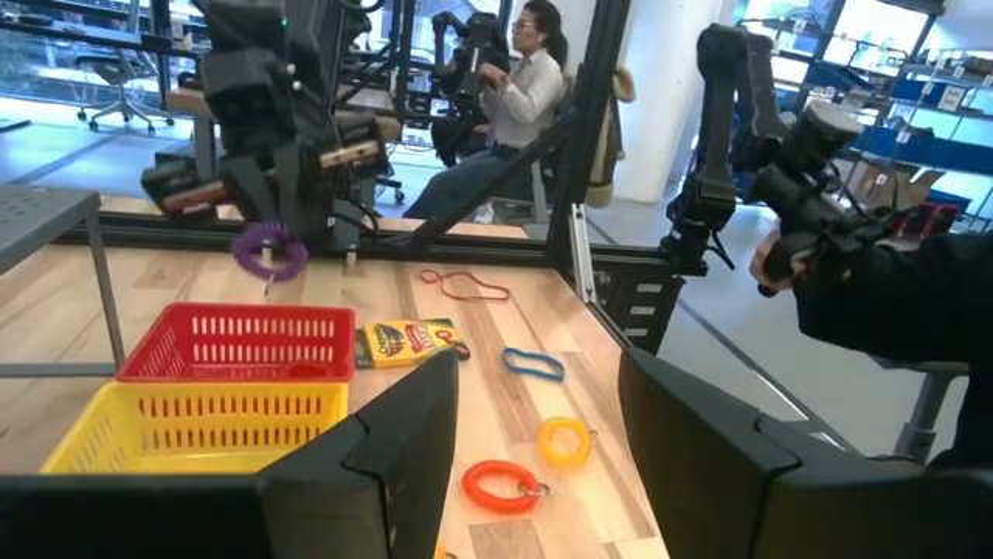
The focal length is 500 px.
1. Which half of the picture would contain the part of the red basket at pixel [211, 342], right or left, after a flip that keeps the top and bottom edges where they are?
right
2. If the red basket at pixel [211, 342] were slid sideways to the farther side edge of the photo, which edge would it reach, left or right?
right
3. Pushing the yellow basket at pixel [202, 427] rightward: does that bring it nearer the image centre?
yes
